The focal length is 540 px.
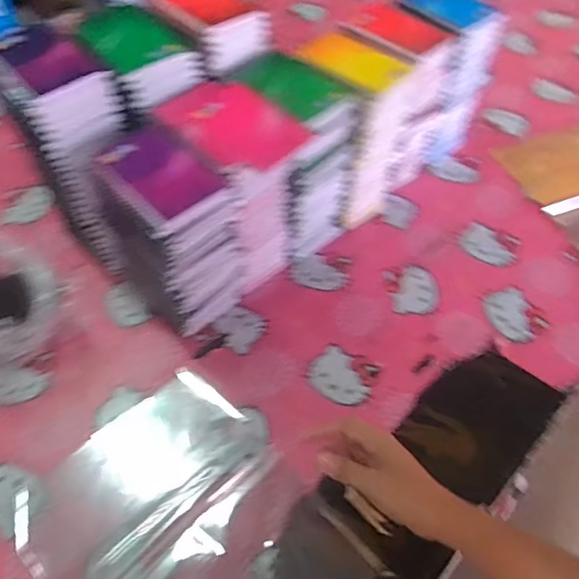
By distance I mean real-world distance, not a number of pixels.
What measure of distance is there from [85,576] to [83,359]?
0.253 m

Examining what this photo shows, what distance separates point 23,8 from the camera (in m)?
2.097

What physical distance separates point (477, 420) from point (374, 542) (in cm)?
19.7

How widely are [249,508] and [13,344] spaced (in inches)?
12.68

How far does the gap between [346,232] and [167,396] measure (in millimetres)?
362

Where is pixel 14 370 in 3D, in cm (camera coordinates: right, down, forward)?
(-34.6, 10.3, 68.1)

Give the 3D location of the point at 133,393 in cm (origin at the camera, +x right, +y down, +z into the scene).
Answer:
(-19.0, 12.7, 66.1)

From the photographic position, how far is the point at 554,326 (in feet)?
2.432

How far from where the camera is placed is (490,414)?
67.2cm

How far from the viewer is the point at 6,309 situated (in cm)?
69.2

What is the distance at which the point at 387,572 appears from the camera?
0.561 meters

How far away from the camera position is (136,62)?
620mm

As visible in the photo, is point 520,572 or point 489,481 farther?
point 489,481

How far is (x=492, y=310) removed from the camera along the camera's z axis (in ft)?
2.471

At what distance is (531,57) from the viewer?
1.236m

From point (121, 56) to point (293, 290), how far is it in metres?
0.363

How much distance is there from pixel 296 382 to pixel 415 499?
233 millimetres

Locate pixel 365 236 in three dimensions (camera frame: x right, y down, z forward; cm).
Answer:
(11.7, -8.2, 82.9)

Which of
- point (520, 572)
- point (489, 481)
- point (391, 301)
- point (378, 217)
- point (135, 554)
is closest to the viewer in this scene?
point (520, 572)

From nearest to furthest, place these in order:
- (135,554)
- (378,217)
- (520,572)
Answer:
(520,572) < (135,554) < (378,217)

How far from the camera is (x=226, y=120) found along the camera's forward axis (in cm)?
58.7

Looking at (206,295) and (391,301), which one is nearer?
(206,295)

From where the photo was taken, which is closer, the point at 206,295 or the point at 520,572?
the point at 520,572
